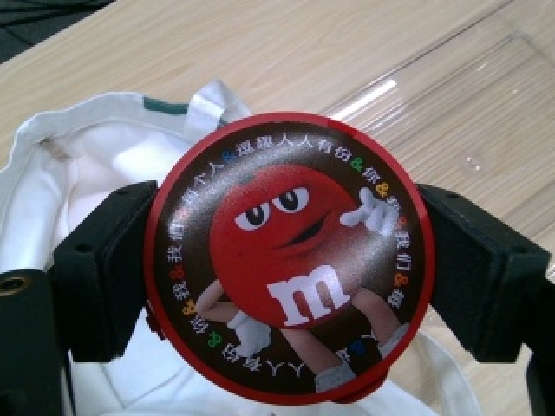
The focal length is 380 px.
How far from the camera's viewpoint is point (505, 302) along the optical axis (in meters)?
0.068

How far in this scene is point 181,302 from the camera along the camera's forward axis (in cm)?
7.4

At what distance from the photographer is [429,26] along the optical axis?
36.4 centimetres

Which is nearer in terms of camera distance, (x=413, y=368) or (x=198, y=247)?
(x=198, y=247)

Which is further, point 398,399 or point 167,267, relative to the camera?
point 398,399

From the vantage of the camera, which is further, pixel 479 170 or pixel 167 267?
pixel 479 170

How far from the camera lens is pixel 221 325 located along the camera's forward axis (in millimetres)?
74

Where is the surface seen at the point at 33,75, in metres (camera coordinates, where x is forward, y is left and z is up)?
(0.356, 0.240, 0.131)

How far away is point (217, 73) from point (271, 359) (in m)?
0.326

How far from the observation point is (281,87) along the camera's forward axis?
348 mm

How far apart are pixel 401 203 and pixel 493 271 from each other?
2.0 cm

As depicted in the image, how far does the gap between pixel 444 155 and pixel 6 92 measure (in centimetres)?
41.3

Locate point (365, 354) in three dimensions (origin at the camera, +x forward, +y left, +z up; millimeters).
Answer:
(75, -17, -29)

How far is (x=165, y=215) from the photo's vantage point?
0.077 metres

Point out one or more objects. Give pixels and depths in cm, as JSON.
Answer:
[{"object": "round red-rimmed candy tin", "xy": [290, 255], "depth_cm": 7.5}]

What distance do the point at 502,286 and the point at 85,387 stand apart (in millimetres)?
297

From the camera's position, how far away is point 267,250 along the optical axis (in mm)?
75

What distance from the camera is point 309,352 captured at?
7.4cm
